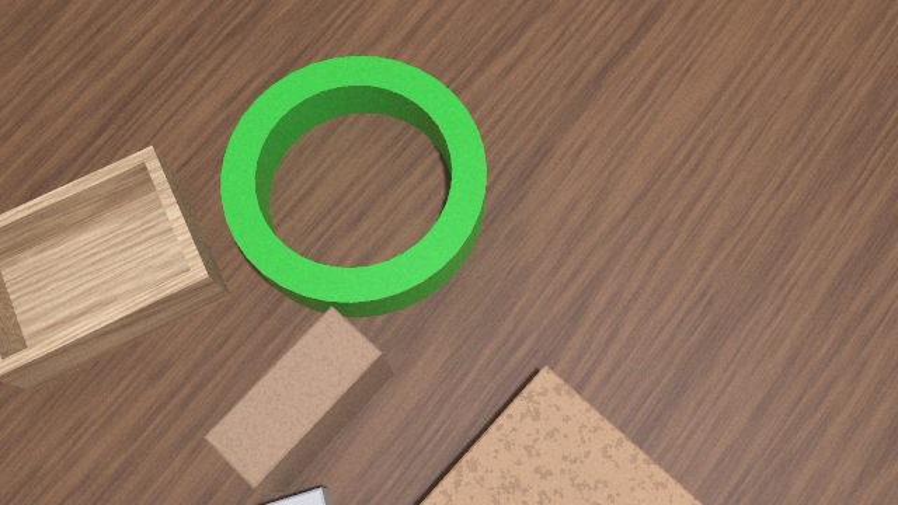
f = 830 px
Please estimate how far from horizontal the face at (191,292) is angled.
approximately 89°
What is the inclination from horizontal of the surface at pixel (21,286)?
approximately 0°
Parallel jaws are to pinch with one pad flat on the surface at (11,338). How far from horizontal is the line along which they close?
approximately 0°
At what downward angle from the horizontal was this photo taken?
approximately 72°
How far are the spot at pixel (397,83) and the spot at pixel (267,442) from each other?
approximately 14.8 centimetres
